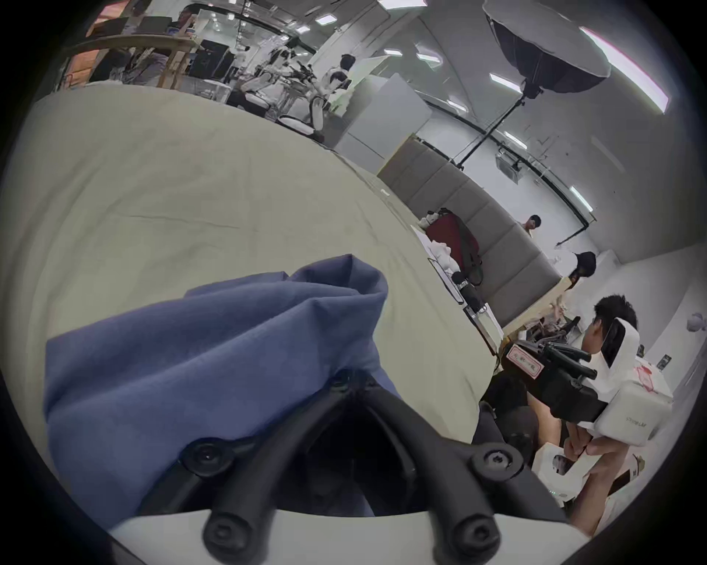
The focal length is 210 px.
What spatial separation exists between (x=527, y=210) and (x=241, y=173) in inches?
286.99

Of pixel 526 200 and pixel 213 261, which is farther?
pixel 526 200

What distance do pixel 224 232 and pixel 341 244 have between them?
0.172m

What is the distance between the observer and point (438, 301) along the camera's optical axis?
0.426m

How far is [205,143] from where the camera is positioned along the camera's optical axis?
0.255m

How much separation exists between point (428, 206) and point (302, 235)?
916 millimetres

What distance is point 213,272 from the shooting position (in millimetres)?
144

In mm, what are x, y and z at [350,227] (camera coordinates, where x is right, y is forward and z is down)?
(-7, 378, -103)

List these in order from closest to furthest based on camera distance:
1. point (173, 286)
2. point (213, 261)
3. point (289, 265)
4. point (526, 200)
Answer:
point (173, 286)
point (213, 261)
point (289, 265)
point (526, 200)

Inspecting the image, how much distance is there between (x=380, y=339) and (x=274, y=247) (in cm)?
15.2

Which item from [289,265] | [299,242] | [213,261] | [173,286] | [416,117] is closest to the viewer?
[173,286]

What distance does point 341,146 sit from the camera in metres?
2.699

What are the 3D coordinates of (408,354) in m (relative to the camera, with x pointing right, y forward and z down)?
(0.066, 0.240, 0.087)

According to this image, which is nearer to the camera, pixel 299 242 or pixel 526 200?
pixel 299 242

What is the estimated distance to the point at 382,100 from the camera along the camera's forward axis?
2223 mm

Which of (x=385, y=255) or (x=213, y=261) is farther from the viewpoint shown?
(x=385, y=255)

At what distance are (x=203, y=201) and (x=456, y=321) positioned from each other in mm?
498

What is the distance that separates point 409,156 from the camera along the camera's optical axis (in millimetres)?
1050

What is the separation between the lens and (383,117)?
2.463 m

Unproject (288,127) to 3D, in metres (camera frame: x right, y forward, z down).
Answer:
(-0.821, 2.081, -1.966)

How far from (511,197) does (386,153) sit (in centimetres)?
482.8

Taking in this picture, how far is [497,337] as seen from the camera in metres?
0.610

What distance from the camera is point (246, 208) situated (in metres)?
0.221
